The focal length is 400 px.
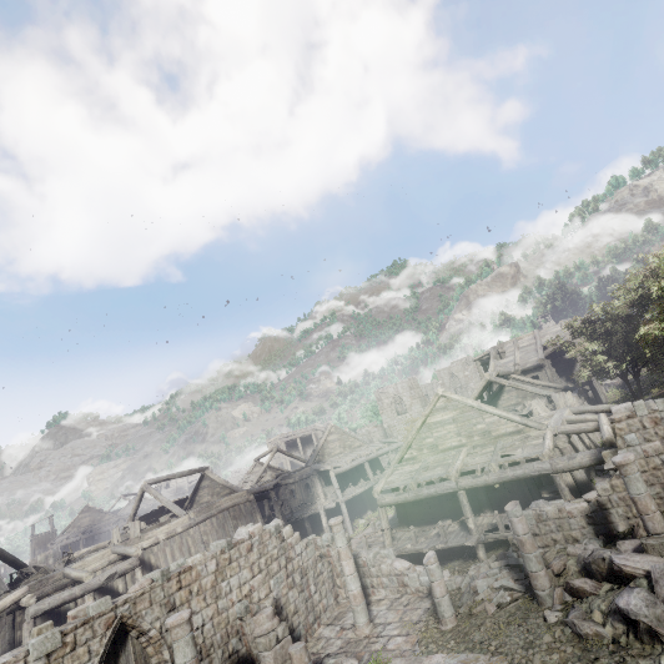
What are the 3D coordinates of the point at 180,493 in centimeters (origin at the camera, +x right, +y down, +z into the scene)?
(-2983, 3225, 8311)

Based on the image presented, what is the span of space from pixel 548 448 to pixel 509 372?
1659 cm

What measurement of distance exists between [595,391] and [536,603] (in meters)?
27.2

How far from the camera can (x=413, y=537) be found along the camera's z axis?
62.9ft

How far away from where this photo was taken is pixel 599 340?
27279 millimetres

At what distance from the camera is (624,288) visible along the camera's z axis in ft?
78.3

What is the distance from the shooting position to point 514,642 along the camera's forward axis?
432 inches

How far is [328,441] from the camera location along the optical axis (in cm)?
3932

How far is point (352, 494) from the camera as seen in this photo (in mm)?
33967

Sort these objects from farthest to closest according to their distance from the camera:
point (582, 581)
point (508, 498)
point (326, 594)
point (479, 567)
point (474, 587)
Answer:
point (508, 498) > point (326, 594) > point (479, 567) > point (474, 587) > point (582, 581)

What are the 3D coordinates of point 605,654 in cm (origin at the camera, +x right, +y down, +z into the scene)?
(625, 733, 901)

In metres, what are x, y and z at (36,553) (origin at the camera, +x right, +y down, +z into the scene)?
(-46.78, 35.37, 68.46)

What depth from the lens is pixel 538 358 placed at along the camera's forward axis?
3339cm

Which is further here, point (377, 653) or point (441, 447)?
point (441, 447)

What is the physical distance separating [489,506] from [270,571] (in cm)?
1045

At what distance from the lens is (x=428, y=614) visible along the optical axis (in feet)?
48.7

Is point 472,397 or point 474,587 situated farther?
point 472,397

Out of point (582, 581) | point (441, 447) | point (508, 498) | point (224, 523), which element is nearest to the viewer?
point (582, 581)

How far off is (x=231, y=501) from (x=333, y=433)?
43.1 feet

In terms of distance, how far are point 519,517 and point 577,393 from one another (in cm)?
1776

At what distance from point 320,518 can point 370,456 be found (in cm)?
714

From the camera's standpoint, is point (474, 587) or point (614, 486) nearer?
point (614, 486)

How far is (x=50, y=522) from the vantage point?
72.8 m
